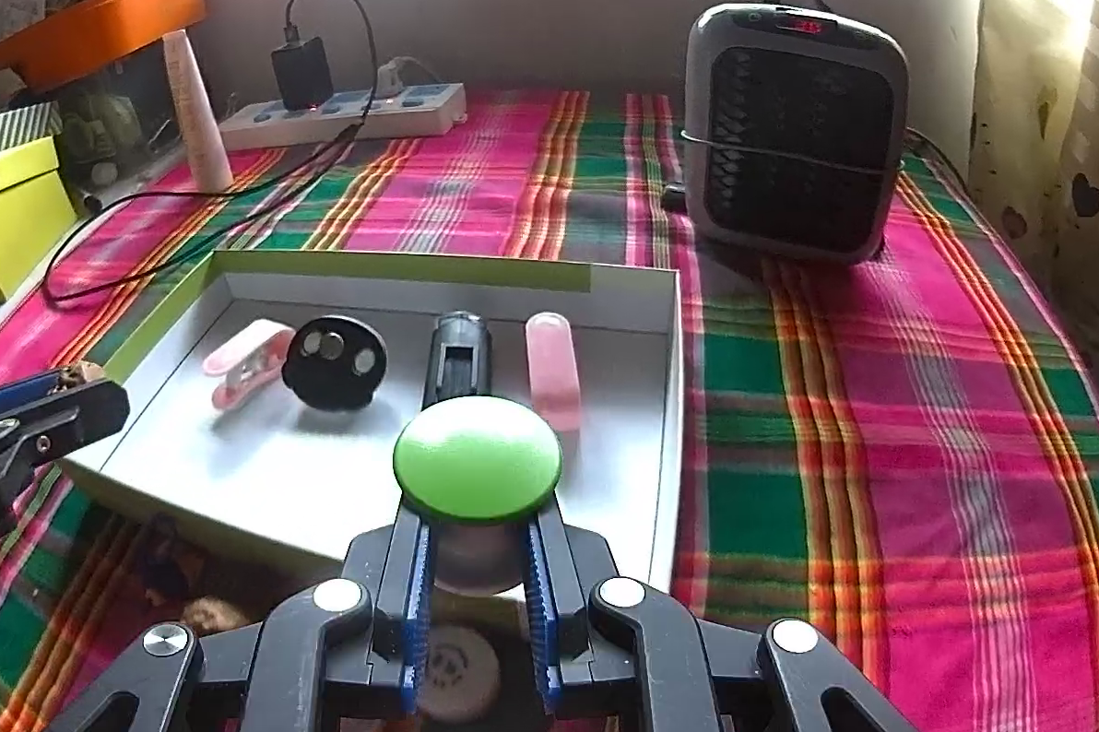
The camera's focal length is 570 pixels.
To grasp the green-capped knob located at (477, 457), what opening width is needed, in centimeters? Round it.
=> It measures about 3 cm.
